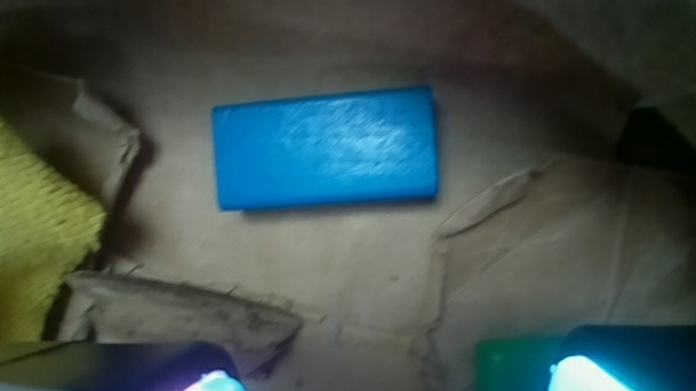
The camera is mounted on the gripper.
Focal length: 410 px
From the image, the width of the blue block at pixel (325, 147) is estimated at 2.9 centimetres.
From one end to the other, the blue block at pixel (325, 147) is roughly 6.1 centimetres.
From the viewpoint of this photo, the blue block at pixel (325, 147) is 11.0 centimetres away.
